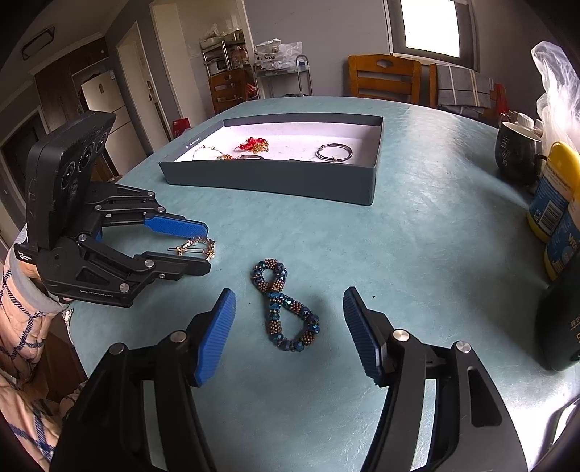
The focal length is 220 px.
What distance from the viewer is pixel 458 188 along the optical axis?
0.651 feet

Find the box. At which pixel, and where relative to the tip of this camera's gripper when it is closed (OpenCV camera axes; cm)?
(275, 178), offset (-1.3, -9.7, 9.0)

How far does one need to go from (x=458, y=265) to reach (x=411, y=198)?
87mm

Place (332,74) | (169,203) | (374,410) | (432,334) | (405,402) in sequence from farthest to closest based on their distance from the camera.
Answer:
(332,74)
(169,203)
(432,334)
(374,410)
(405,402)

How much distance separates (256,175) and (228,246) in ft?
0.270

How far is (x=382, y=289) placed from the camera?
0.139 m

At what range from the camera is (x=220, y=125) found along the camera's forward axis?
14.77 inches

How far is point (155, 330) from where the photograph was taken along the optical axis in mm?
140

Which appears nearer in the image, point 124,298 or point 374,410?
point 374,410

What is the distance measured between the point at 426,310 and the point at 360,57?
1339 millimetres

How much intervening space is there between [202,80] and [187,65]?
10.77 inches

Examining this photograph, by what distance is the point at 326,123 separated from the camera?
311 mm

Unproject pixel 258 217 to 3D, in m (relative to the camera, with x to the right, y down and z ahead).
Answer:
(-0.028, -0.020, 0.212)

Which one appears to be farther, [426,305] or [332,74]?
[332,74]

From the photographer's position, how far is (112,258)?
4.65 inches

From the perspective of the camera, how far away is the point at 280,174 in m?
0.212

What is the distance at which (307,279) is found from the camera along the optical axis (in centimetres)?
15.6

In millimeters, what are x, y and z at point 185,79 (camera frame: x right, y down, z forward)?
(-1122, -1749, 1803)
